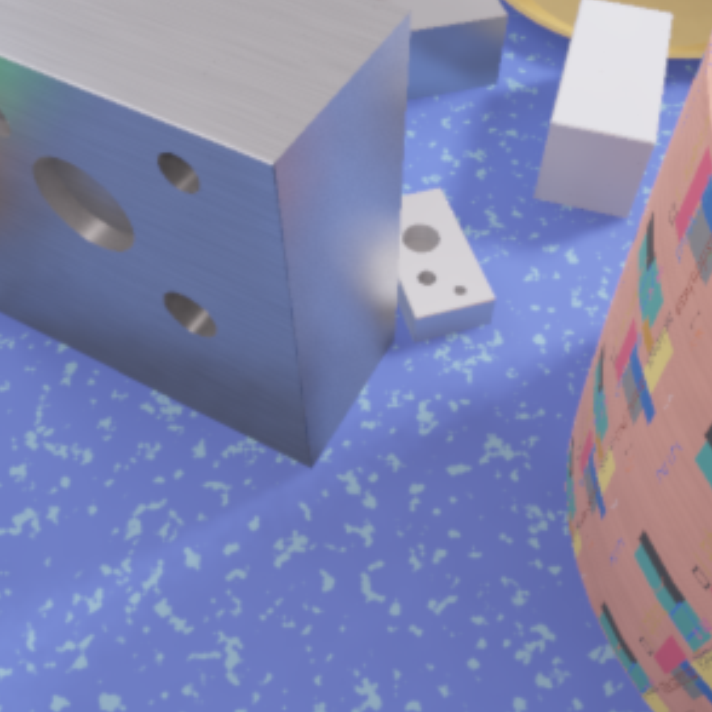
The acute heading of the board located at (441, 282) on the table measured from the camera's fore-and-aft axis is 15 deg.
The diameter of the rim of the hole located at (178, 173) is 1.3 centimeters.
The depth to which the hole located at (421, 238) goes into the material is 1.0 centimeters.
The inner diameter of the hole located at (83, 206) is 3.6 centimeters.
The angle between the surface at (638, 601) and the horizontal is 87 deg.
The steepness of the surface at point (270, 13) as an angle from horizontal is 0 deg.
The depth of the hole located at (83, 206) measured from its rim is 0.8 centimeters.
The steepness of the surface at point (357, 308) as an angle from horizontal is 90 deg.
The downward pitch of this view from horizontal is 56 deg.
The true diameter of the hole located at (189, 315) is 2.1 centimeters.
